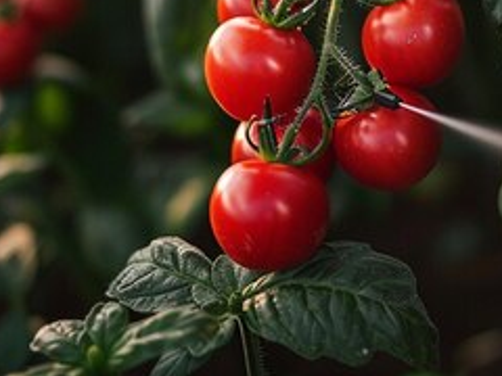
<question>What's the distance to the red cherry tomato near (268, 214) from the camera position?
[A] 394 mm
[B] 856 mm</question>
<answer>[A]</answer>
<question>Which lies at a shorter distance from the camera: the cluster of red tomatoes near (293, 67) or the surface at (178, 63)?
[A] the surface at (178, 63)
[B] the cluster of red tomatoes near (293, 67)</question>
<answer>[B]</answer>
<question>Q: distance between the cluster of red tomatoes near (293, 67) and the red cherry tomato near (268, 214)?
[A] 22 mm
[B] 36 mm</question>
<answer>[B]</answer>
<question>If you measured from the camera, would the surface at (17, 9) or the surface at (281, 241) be closer?
[A] the surface at (281, 241)
[B] the surface at (17, 9)</question>
<answer>[A]</answer>
<question>What's the z-distance of the surface at (239, 203) from the camera?
[A] 194 mm
[B] 396 mm
[C] 95 mm</question>
<answer>[B]</answer>
